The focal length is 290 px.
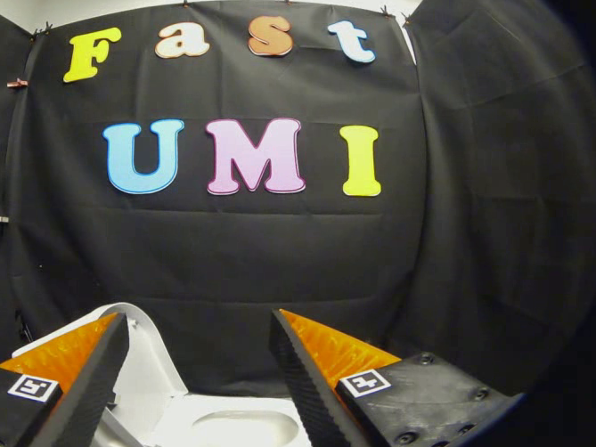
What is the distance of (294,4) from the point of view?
3.597 feet

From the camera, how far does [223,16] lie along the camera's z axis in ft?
3.363

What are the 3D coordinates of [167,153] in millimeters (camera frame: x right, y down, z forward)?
(-457, -287, 933)

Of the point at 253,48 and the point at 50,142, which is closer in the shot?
the point at 50,142

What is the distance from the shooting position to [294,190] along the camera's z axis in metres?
1.002

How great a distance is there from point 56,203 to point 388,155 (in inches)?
51.30

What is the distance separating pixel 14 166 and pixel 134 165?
1.993 ft

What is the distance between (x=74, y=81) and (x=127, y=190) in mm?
733

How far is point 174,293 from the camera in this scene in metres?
0.915

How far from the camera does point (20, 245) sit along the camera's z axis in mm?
774

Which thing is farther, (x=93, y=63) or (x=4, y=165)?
(x=93, y=63)

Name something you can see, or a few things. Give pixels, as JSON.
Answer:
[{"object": "white toilet", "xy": [228, 435]}]

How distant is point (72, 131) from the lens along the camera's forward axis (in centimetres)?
86.7

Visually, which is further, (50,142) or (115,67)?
(115,67)

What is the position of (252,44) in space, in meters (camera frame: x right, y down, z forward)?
(-0.131, -0.879, 1.037)

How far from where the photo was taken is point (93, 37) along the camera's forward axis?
919 mm

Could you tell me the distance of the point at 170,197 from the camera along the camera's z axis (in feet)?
3.029

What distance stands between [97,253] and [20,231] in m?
0.407
